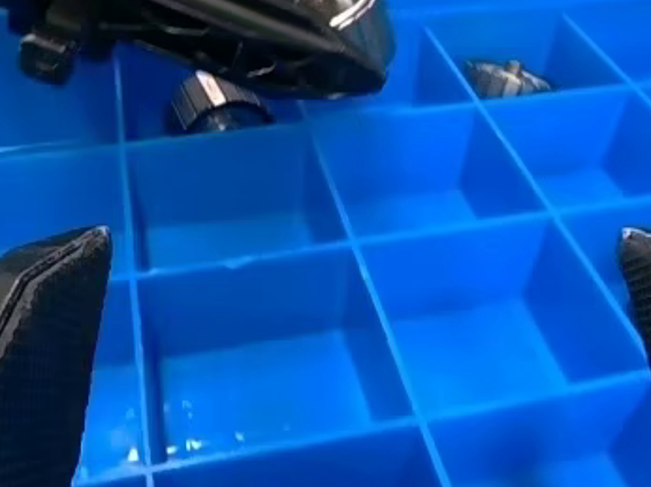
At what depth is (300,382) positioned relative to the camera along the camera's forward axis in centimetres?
19.1

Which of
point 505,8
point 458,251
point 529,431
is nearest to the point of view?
point 529,431

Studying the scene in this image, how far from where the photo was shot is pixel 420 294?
0.655 feet

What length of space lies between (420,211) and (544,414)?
8.8 centimetres

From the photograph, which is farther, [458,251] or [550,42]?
[550,42]

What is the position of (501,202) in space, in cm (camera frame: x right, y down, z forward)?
(5.1, -1.2, 22.0)

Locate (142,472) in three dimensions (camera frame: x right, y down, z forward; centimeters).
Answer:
(-3.4, 4.3, 13.9)

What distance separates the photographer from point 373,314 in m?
0.175

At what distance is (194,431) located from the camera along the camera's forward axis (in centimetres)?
18.1

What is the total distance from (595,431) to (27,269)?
13.6cm

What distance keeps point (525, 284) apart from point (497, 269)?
1.1 centimetres

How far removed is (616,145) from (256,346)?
5.32 inches

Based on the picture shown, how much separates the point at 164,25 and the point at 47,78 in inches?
1.23

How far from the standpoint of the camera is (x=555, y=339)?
20.0 centimetres

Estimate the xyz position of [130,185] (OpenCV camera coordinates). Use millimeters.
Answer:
(-54, -16, 204)

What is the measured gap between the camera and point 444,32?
0.250m

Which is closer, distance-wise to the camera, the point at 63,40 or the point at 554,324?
the point at 63,40

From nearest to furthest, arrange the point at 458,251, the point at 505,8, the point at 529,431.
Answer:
1. the point at 529,431
2. the point at 458,251
3. the point at 505,8

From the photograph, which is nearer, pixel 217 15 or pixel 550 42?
pixel 217 15

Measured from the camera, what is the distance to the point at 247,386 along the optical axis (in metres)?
0.189

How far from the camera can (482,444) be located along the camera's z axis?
16.4 cm

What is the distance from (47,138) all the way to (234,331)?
0.098 metres

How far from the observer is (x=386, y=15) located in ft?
0.661
